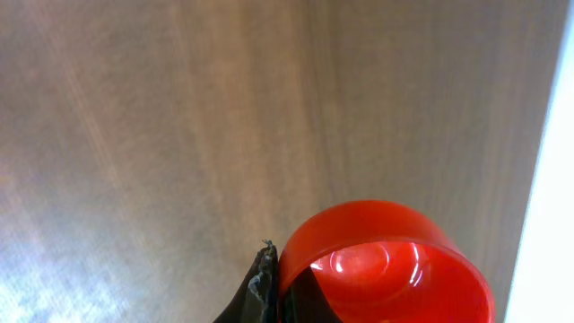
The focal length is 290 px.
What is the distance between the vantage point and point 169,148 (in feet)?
0.749

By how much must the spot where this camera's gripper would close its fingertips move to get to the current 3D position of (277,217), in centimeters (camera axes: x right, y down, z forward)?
(-0.9, 2.2, 19.5)

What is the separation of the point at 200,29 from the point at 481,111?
0.363 metres

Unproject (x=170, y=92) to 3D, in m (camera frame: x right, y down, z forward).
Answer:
(-0.087, -0.052, 0.217)

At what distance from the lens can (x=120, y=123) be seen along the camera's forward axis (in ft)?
0.686

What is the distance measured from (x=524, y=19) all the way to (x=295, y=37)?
12.88 inches

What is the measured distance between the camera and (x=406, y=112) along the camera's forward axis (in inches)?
12.78

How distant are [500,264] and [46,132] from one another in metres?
0.692

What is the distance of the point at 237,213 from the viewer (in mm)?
270

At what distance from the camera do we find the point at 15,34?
0.567 feet

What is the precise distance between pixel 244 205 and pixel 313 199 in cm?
7.4

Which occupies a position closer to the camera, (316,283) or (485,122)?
(316,283)

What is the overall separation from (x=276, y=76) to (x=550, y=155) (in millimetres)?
492

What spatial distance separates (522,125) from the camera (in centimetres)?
43.4

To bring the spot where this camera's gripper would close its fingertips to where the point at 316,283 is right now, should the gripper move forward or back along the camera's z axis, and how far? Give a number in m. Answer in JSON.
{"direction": "back", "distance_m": 0.024}

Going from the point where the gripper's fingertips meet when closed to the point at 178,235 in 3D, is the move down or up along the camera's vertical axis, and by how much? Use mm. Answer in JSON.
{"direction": "down", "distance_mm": 30}

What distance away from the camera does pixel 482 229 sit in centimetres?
47.1

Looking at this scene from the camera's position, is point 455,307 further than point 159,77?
No

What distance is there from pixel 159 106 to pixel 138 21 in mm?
58

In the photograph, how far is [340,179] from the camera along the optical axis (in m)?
0.311

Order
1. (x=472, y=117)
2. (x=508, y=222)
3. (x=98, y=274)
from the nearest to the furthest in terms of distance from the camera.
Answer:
(x=98, y=274), (x=472, y=117), (x=508, y=222)

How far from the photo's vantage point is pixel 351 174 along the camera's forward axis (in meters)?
0.316

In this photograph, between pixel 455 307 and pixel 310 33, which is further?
pixel 310 33

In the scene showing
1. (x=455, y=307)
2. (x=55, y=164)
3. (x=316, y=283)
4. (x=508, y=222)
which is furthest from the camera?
(x=508, y=222)

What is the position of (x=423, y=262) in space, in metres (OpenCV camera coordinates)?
(0.048, 0.036, 0.103)

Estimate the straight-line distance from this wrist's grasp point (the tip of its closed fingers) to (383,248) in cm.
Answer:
3.8

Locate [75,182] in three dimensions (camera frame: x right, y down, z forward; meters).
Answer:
(-0.153, 0.015, 0.208)
